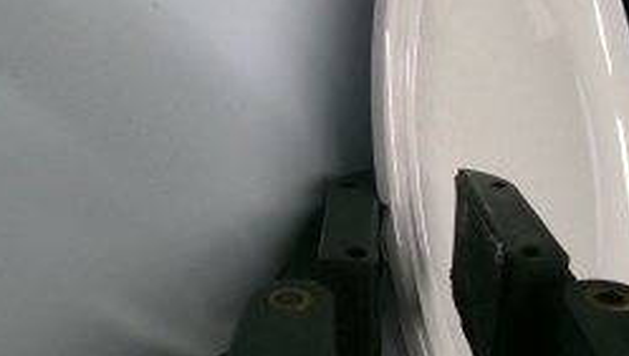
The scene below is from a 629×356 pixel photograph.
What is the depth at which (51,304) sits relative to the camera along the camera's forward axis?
0.066m

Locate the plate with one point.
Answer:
(516, 77)

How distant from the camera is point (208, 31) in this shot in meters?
0.087

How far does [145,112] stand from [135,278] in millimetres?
22

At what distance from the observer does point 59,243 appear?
67mm

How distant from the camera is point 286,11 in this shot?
0.099 metres

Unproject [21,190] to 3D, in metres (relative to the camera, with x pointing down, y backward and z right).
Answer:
(0.002, -0.065, -0.032)

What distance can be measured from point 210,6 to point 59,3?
23mm

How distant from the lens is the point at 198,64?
0.277ft

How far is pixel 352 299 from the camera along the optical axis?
2.87 inches

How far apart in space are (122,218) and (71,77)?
0.059 ft

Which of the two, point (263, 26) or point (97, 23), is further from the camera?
point (263, 26)

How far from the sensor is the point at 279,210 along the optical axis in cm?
9.1

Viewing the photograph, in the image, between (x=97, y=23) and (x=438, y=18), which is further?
(x=438, y=18)

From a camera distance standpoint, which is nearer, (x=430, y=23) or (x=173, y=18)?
(x=173, y=18)

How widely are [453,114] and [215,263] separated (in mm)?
64

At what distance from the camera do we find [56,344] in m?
0.065

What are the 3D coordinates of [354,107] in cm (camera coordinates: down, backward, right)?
(-1.3, -10.2, 0.8)
